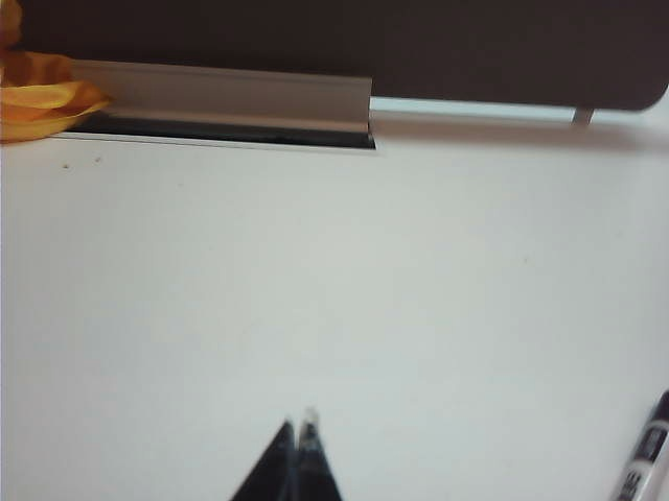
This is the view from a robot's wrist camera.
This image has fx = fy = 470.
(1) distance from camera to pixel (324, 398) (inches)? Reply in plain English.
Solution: Relative to the camera, pixel (324, 398) sits at a depth of 10.2 inches.
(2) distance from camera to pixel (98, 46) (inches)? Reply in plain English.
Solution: Relative to the camera, pixel (98, 46) sits at a depth of 22.8 inches.
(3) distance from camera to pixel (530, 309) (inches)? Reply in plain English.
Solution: Relative to the camera, pixel (530, 309) sits at a depth of 13.2 inches.
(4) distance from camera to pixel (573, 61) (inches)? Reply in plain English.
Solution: Relative to the camera, pixel (573, 61) sits at a depth of 24.7 inches.
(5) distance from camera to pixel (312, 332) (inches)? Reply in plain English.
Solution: Relative to the camera, pixel (312, 332) sits at a depth of 11.8 inches.
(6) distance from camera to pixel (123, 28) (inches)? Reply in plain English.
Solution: Relative to the camera, pixel (123, 28) sits at a depth of 22.4 inches.
